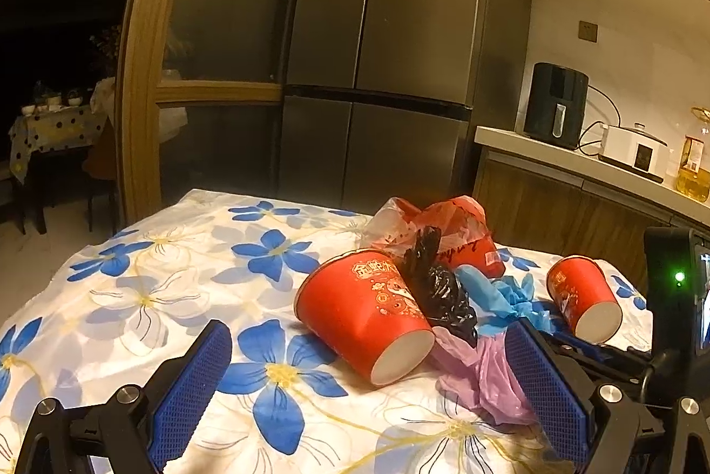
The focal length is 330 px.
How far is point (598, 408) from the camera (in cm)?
5.9
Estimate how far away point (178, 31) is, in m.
0.811
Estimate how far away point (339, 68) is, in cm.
98.0
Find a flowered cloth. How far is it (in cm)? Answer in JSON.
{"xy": [308, 473], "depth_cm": 13.6}
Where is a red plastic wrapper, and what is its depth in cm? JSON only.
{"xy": [392, 231], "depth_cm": 30.8}
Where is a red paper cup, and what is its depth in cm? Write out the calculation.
Position in the image: (356, 302)
Opposite edges: (320, 266), (422, 359)
Span in the image = √((422 - 320)² + (359 - 266)²) = 138 px
Real span ≈ 9.6 cm
Distance from the camera = focal length × real span / span in the image = 330 × 9.6 / 138 = 23.0 cm
